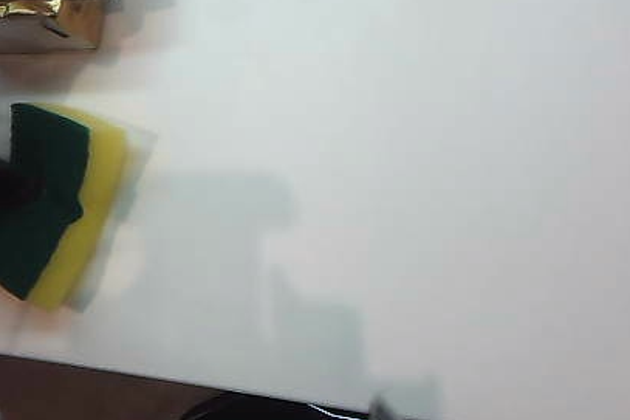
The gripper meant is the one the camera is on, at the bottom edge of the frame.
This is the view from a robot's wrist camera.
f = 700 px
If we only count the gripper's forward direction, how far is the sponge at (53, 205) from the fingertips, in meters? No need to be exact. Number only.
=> 0.24
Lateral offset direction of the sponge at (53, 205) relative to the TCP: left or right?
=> left
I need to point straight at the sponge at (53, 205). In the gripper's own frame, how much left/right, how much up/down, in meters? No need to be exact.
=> 0.10 left, 0.15 down
